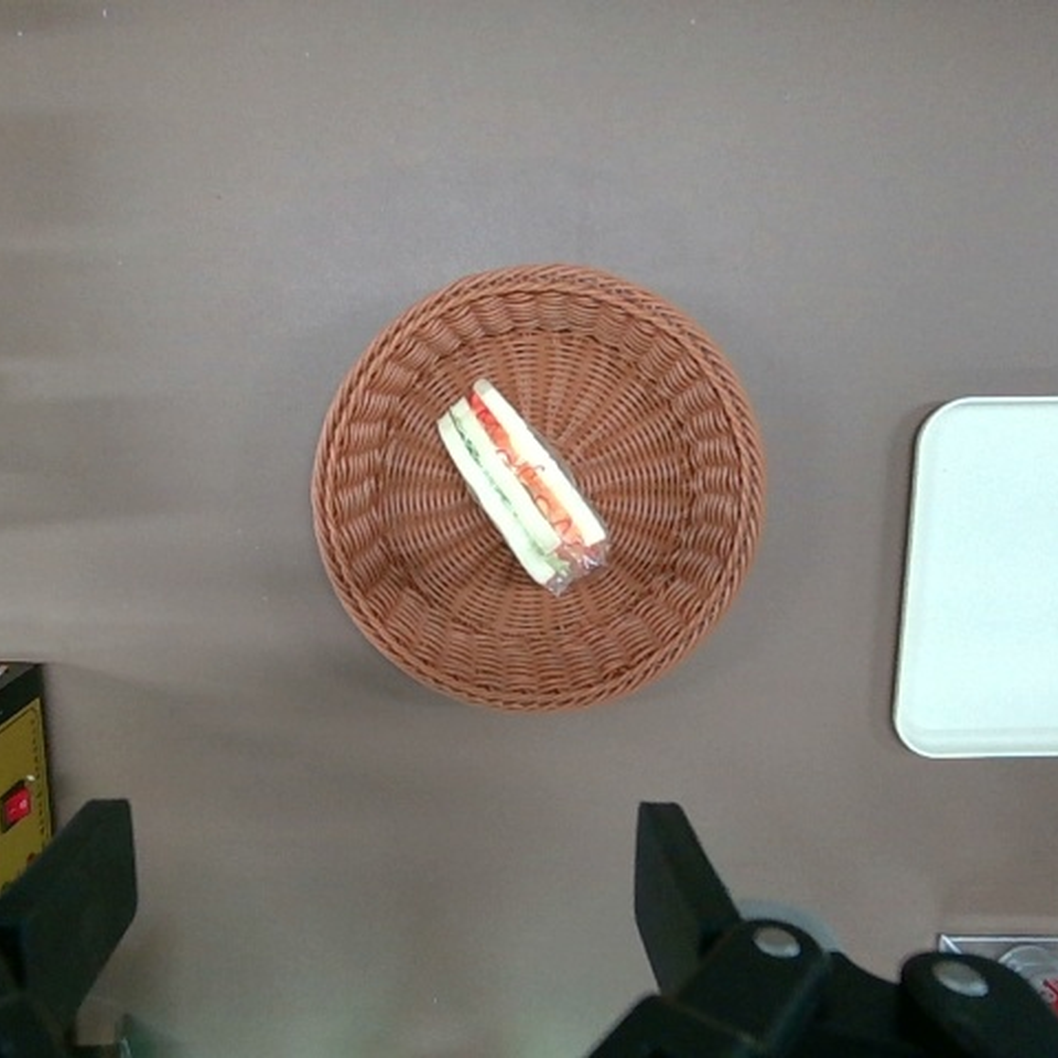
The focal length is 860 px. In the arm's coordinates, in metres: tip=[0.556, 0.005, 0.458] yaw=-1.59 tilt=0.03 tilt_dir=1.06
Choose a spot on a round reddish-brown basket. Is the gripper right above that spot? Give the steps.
Round reddish-brown basket: at (406, 596)
Spot straight below the gripper: (450, 518)
Offset right in the picture ≈ -0.032 m
Offset up in the picture ≈ -0.055 m
Picture right, in the arm's axes = (cos(yaw), sin(yaw)) = (cos(-1.59), sin(-1.59)) = (-0.019, -1.000)
Picture up, in the arm's axes = (-sin(yaw), cos(yaw)) = (1.000, -0.019)
Move = offset right * picture right + offset up * picture up = -0.032 * (-0.019, -1.000) + (-0.055) * (1.000, -0.019) = (-0.054, 0.033) m
Goal = tip + move = (0.556, 0.005) + (-0.054, 0.033) = (0.502, 0.038) m
Length of the move = sqrt((-0.054)^2 + 0.033^2) = 0.063 m
Lined up (within 0.02 m)? 0.063 >= 0.02, so no
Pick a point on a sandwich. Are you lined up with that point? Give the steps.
Sandwich: at (521, 490)
Spot straight below the gripper: (450, 518)
Offset right in the picture ≈ 0.044 m
Offset up in the picture ≈ 0.027 m
Picture right, in the arm's axes = (cos(yaw), sin(yaw)) = (cos(-1.59), sin(-1.59)) = (-0.019, -1.000)
Picture up, in the arm's axes = (-sin(yaw), cos(yaw)) = (1.000, -0.019)
Move = offset right * picture right + offset up * picture up = 0.044 * (-0.019, -1.000) + 0.027 * (1.000, -0.019) = (0.026, -0.045) m
Goal = tip + move = (0.556, 0.005) + (0.026, -0.045) = (0.582, -0.040) m
Length of the move = sqrt(0.026^2 + (-0.045)^2) = 0.052 m
Lined up (within 0.02 m)? 0.052 >= 0.02, so no
